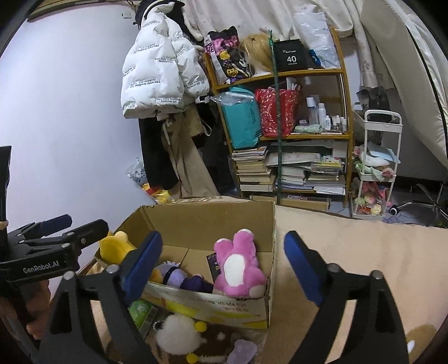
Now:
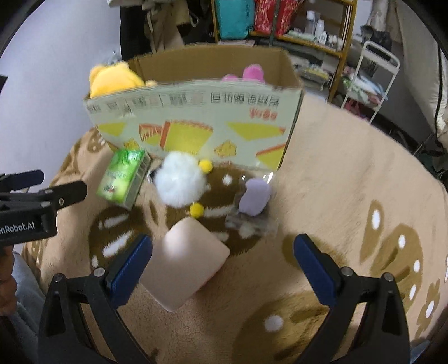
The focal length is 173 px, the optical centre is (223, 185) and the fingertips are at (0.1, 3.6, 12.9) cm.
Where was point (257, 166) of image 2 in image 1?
[246, 327]
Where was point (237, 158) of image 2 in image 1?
[227, 323]
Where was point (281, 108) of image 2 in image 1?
[250, 307]
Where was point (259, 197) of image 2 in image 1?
[244, 356]
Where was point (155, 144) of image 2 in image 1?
[159, 303]
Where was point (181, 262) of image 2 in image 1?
out of view
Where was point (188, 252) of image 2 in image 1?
out of view
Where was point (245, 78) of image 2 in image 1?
[235, 245]
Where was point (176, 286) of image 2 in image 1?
out of view
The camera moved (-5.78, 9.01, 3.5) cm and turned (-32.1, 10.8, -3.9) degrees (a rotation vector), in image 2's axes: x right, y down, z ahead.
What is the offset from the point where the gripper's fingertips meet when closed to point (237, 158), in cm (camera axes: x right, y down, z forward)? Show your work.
Same point in image 1: (227, 323)
Lens distortion: noticeable, but triangulation still works here
Without the rotation = (227, 323) rotated by (32.1, -10.8, 3.9) degrees = (191, 204)
Parallax in x = 191 − 237 = -46 px
Pixels from centre = 191 − 223 = -32 px
Depth = (focal length × move right − pixels from centre × move ahead) / parallax = (173 × (-5.78) − (-32) × 3.5) / (-46) = (-999.94 − (-112)) / (-46) = -887.94 / (-46) = 19.3 cm
Right of the camera = (x − centre x) × depth / focal length = (237 − 223) × 19.3 / 173 = 1.6 cm
Down from the camera = (y − centre y) × depth / focal length = (158 − 185) × 19.3 / 173 = -3.0 cm
From the fingertips = (right, down, depth) − fingertips = (1.6, -3.0, 19.3) − (0.1, 3.6, 12.9) = (1.5, -6.6, 6.4) cm
Between the fingers? no
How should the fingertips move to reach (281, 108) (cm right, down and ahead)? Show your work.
Same point in image 1: (250, 307)
Lens distortion: too large to triangulate
Depth ≈ 13.0 cm
Right of the camera ≈ 4.9 cm
Down from the camera ≈ -6.5 cm
From the fingertips = (right, down, depth) − fingertips = (4.9, -6.5, 13.0) − (0.1, 3.6, 12.9) = (4.8, -10.1, 0.1) cm
Between the fingers? no
